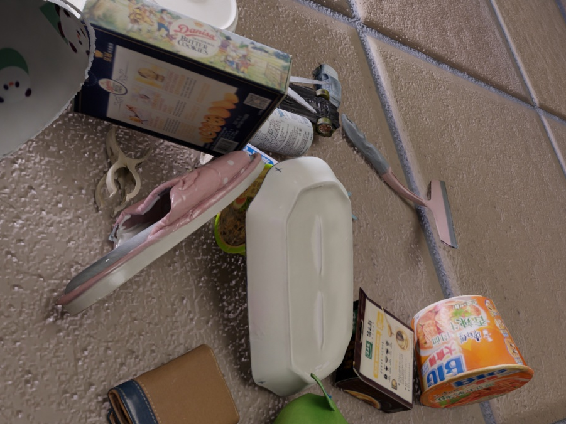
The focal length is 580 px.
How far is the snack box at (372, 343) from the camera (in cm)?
72.5
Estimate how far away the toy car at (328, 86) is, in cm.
93.2
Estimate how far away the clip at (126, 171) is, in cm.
59.8
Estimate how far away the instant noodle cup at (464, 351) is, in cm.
78.9
